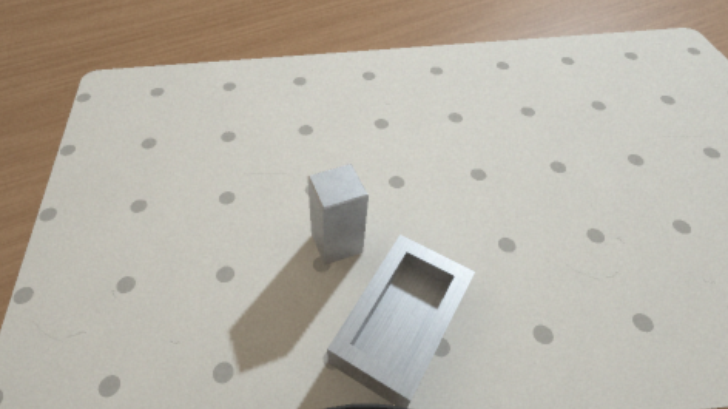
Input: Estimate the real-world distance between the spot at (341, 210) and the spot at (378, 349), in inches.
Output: 2.9 inches
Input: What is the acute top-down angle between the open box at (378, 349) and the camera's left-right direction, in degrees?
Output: 60°
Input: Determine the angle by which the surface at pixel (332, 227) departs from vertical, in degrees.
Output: 0°
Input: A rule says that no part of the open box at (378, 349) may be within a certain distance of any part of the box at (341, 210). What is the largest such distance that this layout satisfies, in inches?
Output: 0.7 inches
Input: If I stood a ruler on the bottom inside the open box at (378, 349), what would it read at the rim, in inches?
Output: 0.5 inches
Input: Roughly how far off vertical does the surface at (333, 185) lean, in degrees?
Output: 90°
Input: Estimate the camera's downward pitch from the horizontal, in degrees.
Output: 53°
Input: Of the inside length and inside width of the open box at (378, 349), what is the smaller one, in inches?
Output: 1.1 inches
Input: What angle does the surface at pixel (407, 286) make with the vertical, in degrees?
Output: 90°
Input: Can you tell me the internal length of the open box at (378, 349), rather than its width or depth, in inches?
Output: 2.4 inches
